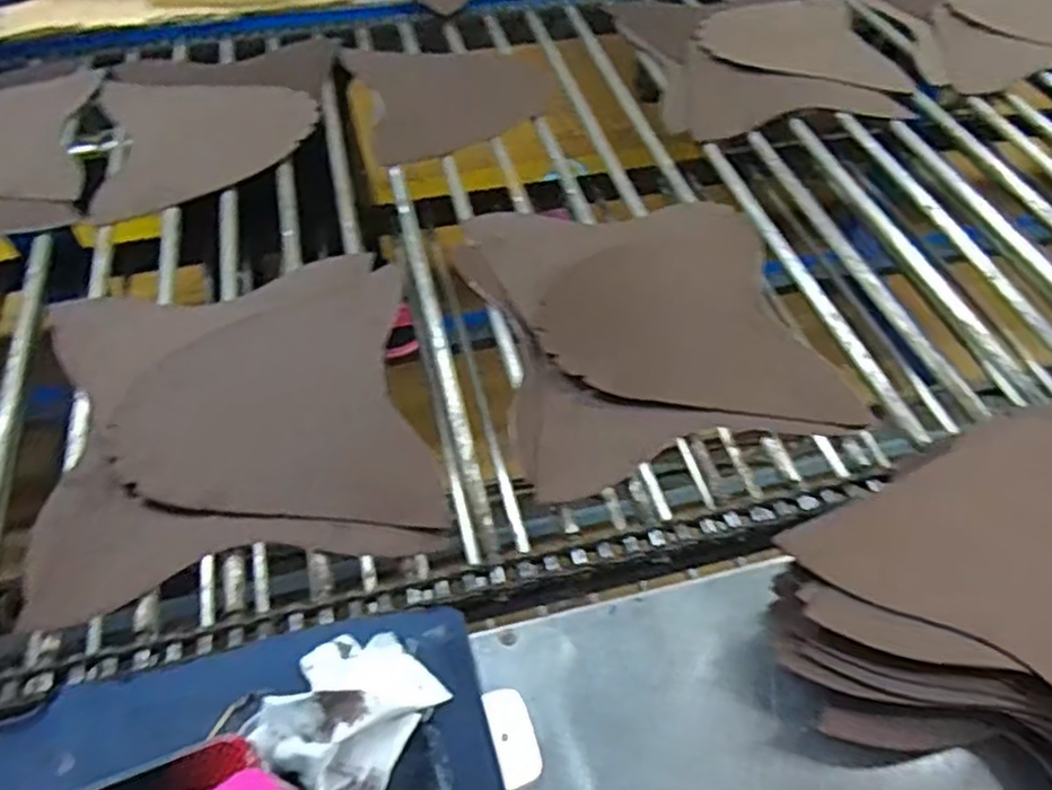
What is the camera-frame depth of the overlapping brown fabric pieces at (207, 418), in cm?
60.1
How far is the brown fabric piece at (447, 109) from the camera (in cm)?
91.6
